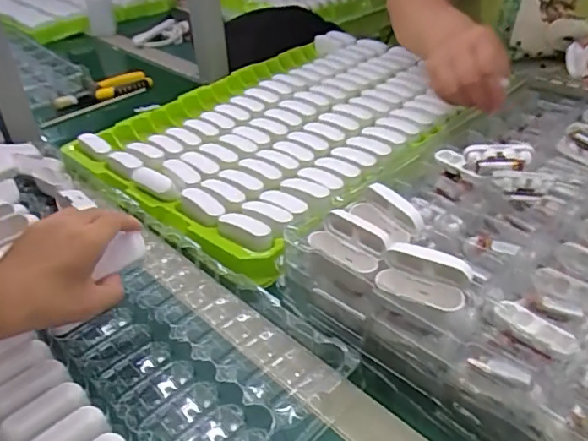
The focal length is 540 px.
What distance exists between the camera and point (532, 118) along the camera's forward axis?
657mm

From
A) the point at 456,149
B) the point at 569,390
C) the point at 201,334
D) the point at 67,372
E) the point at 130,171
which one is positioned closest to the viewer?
the point at 569,390

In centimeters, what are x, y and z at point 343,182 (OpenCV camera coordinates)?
(5.5, -4.3, 60.7)

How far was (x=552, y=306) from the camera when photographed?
0.41 m

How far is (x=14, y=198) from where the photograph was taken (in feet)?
1.99

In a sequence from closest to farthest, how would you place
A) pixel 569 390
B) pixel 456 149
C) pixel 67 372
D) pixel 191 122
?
pixel 569 390 < pixel 67 372 < pixel 456 149 < pixel 191 122

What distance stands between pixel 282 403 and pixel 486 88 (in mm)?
379

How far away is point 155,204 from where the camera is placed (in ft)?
2.00

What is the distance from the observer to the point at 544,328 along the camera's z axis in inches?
15.62

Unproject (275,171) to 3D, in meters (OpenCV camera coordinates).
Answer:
(-0.021, -0.057, 0.638)

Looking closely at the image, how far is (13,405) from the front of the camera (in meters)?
0.40

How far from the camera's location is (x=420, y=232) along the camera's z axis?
44.9cm

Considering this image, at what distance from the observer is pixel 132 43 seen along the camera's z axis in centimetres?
118.1

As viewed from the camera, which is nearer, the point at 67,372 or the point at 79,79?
the point at 67,372

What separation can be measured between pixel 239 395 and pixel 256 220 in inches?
7.29

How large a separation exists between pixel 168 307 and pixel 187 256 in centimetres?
8.1

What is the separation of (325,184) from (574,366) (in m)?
0.32

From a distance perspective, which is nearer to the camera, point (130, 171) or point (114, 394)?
point (114, 394)

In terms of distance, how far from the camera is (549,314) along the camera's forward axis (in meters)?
0.42

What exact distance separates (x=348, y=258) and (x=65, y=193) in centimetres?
36.5

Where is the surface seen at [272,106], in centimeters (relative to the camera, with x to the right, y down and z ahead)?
(-3.1, -16.5, 78.2)

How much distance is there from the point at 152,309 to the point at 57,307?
0.388 ft
